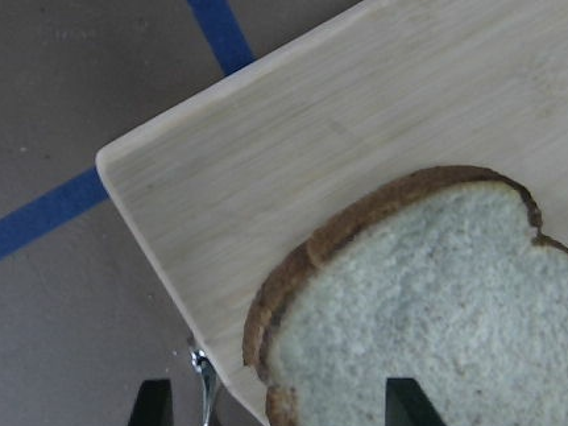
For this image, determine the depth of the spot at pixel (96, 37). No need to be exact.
159 millimeters.
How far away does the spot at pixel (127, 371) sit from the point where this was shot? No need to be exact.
186 millimeters.
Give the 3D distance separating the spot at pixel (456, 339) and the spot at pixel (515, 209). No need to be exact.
41 millimeters.
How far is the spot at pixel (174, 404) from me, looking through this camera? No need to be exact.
194 millimeters.
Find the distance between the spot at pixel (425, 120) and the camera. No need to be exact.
176 millimeters.
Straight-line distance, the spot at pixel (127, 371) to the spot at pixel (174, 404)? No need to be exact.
19 millimeters.
